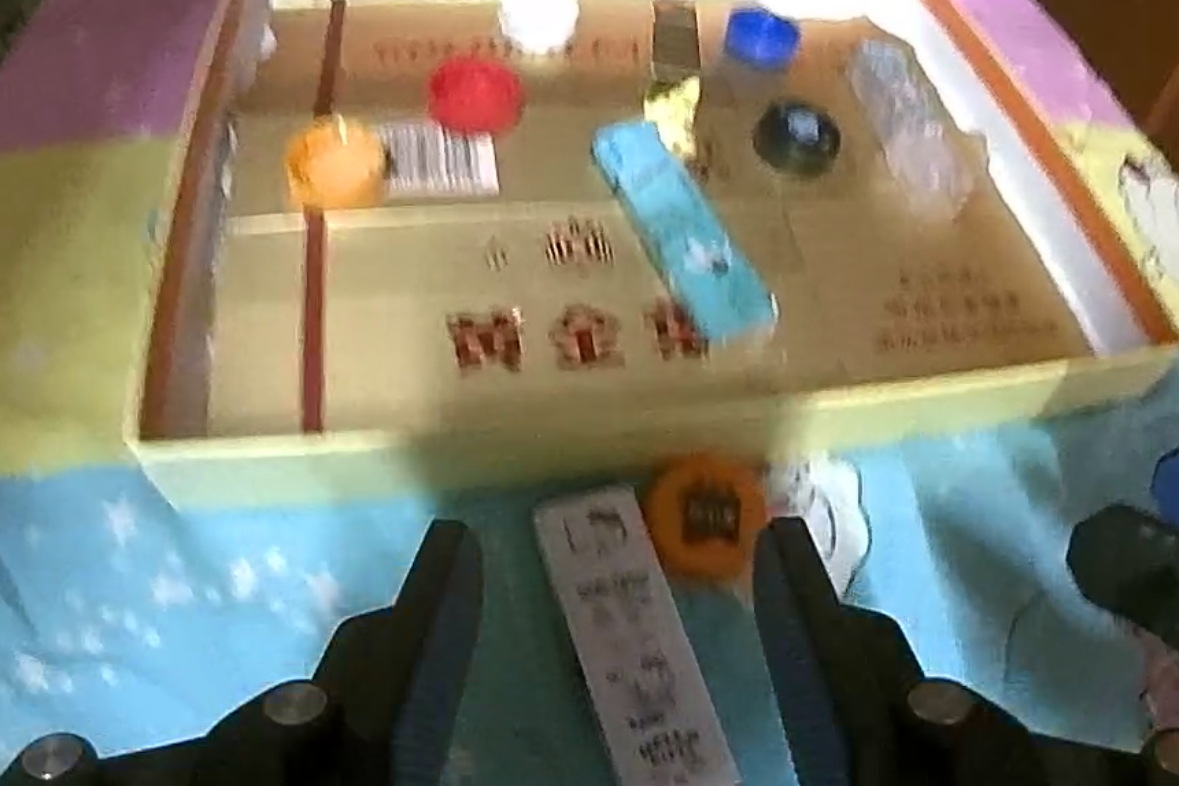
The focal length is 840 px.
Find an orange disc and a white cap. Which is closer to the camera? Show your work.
Orange disc: at (705, 513), depth ≈ 19.4 cm
White cap: at (538, 24), depth ≈ 30.4 cm
Depths: 19.4 < 30.4
Answer: orange disc
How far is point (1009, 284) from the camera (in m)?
0.27
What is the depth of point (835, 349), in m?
0.24
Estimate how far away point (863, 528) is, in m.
0.21
